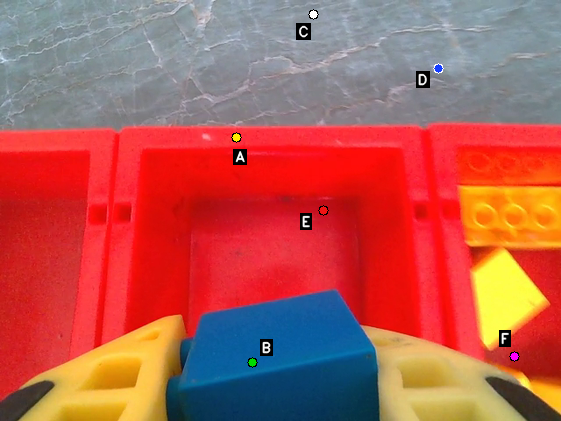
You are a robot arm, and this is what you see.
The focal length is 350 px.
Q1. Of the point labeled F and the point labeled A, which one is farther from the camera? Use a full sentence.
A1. As for the point labeled A and the point labeled F, the farther away is the point labeled F.

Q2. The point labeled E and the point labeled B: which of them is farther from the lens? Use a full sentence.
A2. Between the point labeled B and the point labeled E, the one that lies farther from the camera is the point labeled E.

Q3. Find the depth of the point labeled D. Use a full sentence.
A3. The estimated depth of the point labeled D from the camera is 22.6 cm.

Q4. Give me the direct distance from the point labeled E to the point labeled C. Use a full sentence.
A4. The point labeled C lies at a distance from the point labeled E of about 13.7 cm.

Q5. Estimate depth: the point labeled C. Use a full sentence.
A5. The point labeled C appears at a camera distance of 23.5 cm.

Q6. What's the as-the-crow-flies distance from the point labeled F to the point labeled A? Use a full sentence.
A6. Going straight from the point labeled F to the point labeled A covers 19.0 cm.

